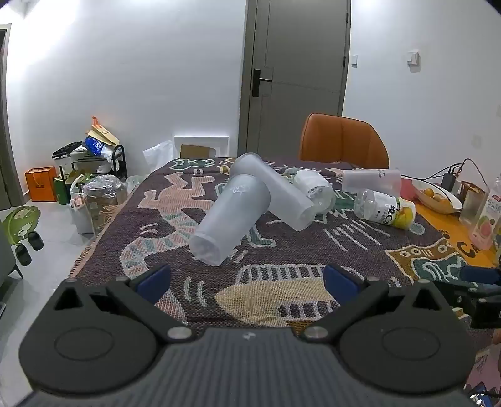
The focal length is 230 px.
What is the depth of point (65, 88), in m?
1.381
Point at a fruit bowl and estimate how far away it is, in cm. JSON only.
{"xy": [444, 207], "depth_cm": 49.8}
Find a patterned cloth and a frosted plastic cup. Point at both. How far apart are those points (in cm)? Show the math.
Patterned cloth: at (270, 283), depth ≈ 28.8 cm
Frosted plastic cup: at (244, 199), depth ≈ 34.9 cm
Gap across the image ≈ 11.5 cm
Depth gap = 34.9 - 28.8 = 6.1 cm
Total distance = sqrt(gap across the image^2 + depth gap^2) = sqrt(11.5^2 + 6.1^2) = 13.0 cm
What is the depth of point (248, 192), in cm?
35.6
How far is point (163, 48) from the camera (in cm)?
140.4
